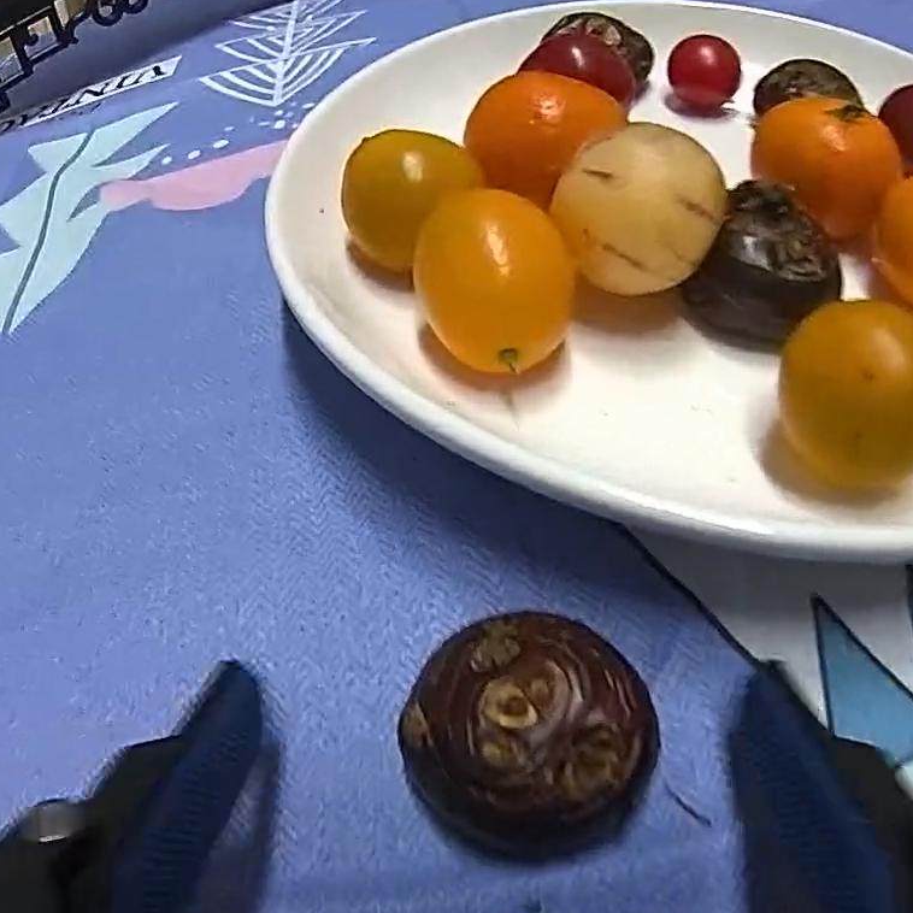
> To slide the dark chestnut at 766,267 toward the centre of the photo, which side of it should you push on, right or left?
right
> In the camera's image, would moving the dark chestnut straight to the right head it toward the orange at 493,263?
no
